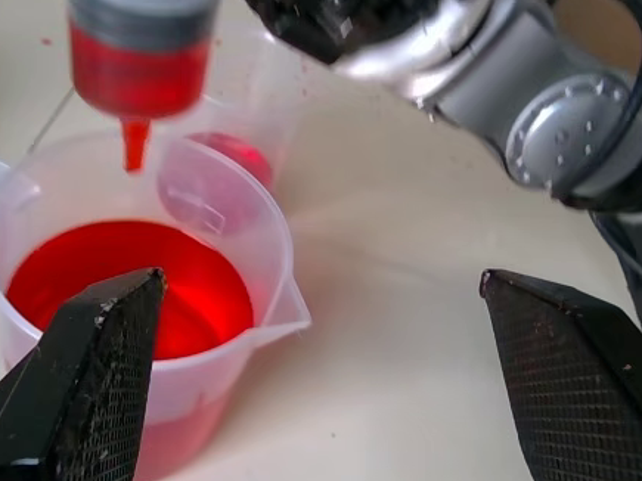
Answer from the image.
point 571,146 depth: 24.4 centimeters
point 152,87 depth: 15.6 centimeters
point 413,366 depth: 30.9 centimeters
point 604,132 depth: 24.0 centimeters
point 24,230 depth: 19.7 centimeters
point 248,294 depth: 22.7 centimeters
